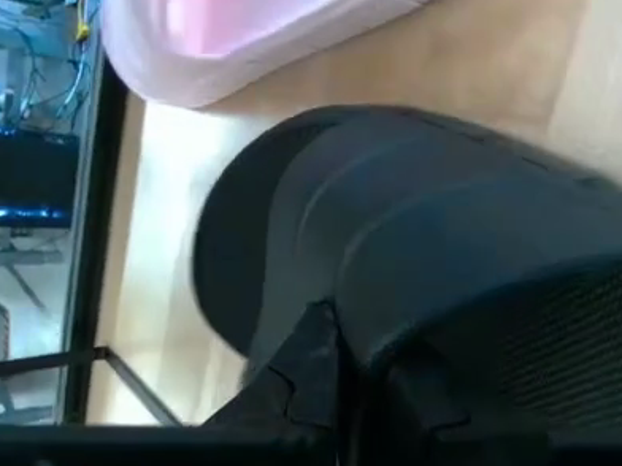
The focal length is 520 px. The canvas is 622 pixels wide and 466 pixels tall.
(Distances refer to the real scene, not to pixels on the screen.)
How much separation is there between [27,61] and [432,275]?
11.135ft

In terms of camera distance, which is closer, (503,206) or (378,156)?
(503,206)

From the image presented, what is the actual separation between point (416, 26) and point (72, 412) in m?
0.37

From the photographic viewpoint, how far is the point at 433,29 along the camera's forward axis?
180mm

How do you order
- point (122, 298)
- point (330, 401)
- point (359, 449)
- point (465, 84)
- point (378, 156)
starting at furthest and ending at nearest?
1. point (122, 298)
2. point (465, 84)
3. point (378, 156)
4. point (359, 449)
5. point (330, 401)

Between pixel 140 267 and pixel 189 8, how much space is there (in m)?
0.17

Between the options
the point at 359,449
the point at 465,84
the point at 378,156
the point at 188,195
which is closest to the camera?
the point at 359,449

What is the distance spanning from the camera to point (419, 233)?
10.4 centimetres

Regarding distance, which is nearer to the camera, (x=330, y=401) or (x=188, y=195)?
(x=330, y=401)

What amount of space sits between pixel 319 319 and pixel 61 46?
340.5 cm

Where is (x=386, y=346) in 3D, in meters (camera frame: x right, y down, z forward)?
(0.012, 0.018, 0.083)

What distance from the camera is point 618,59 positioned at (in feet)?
0.46

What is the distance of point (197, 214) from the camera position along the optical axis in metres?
0.29

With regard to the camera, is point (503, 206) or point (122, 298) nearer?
point (503, 206)

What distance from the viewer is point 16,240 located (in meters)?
2.95

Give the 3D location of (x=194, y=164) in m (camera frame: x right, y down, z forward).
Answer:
(-0.067, -0.039, 0.291)

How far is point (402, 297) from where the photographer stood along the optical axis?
9.0 cm

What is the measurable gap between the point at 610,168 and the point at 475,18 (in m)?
0.07

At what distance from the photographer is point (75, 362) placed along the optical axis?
0.36m

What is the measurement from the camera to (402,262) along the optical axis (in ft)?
0.32

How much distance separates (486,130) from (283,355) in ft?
0.36

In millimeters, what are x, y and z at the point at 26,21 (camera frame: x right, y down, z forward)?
(-1621, -1204, 2877)

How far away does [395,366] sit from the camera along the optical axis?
0.249ft
